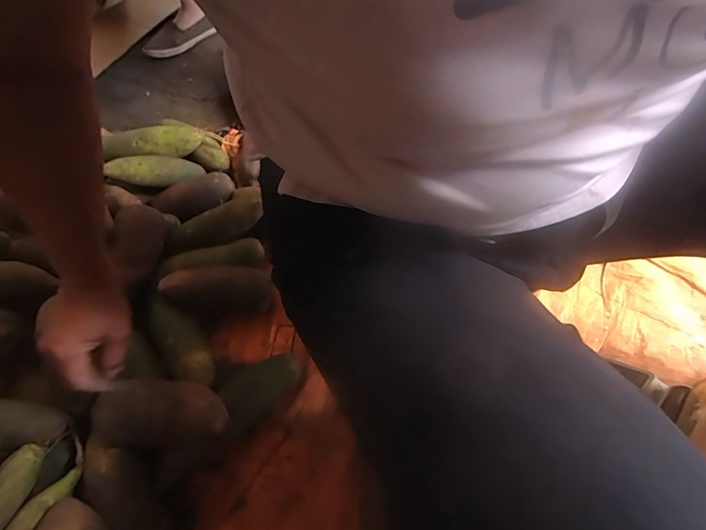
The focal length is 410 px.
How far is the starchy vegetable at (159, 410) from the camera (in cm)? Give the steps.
Edge pixels: (91, 415), (228, 414)
True span ~ 16.2 cm
Span in the image = sqrt((228 - 91)**2 + (415 - 414)**2) = 137 px
Depth = focal length * true span / span in the image = 410 * 16.2 / 137 = 48.5 cm
